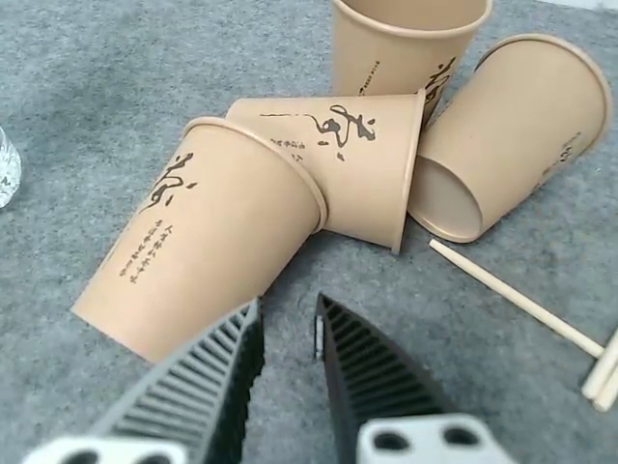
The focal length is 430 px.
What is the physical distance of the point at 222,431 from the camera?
82mm

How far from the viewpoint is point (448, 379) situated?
0.173m

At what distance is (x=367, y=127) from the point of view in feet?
0.563

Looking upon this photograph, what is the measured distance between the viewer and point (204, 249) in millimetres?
144

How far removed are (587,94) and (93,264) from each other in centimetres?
22.8

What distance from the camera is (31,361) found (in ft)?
0.564

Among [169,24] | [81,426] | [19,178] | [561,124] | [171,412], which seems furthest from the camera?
[169,24]

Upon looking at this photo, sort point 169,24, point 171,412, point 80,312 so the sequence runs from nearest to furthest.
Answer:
point 171,412, point 80,312, point 169,24

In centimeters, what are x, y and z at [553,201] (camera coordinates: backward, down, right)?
(-22.1, -1.6, 12.5)

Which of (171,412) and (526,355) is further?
(526,355)

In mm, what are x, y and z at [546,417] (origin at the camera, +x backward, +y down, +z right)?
(-165, 70, 91)

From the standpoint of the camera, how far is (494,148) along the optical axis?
0.608 feet

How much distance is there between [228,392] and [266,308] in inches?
3.90

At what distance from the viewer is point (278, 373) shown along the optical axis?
172 mm

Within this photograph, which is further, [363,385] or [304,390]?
[304,390]

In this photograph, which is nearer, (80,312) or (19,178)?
(80,312)

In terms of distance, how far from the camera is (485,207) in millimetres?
185

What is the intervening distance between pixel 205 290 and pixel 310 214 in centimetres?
5.2

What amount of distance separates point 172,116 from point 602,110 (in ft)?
0.700

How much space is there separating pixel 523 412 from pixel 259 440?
100 mm

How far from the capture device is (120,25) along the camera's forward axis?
0.966 ft

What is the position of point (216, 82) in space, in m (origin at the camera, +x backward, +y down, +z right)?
(-0.264, -0.091, -0.054)

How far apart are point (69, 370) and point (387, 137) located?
0.503 ft
